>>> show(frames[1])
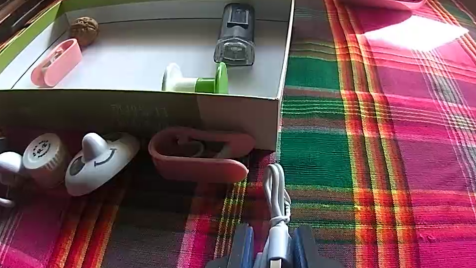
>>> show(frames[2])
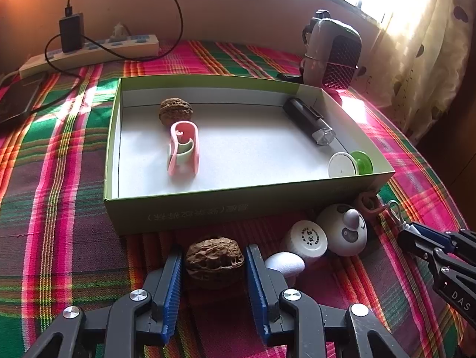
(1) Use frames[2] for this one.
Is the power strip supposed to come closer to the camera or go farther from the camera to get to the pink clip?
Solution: closer
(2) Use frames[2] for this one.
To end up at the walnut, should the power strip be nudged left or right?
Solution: right
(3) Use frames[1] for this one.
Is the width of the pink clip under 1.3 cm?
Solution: nope
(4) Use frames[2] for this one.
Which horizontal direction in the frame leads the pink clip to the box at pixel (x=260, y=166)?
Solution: right
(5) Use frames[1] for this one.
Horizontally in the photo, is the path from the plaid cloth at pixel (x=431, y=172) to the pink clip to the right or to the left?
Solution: left
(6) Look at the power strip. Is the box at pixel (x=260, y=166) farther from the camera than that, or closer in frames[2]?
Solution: closer
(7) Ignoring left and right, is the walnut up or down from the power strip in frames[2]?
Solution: down
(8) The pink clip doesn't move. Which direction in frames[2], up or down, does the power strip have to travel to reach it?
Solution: down
